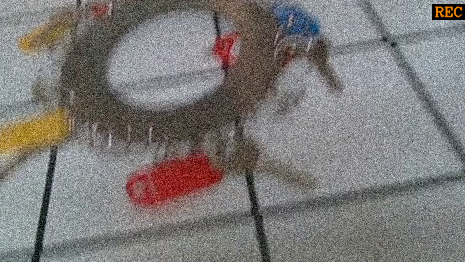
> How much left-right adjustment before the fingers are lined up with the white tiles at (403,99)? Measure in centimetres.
It comes to 9.7 centimetres right.
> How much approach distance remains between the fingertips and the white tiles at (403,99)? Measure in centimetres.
The white tiles at (403,99) is 15.7 centimetres ahead.
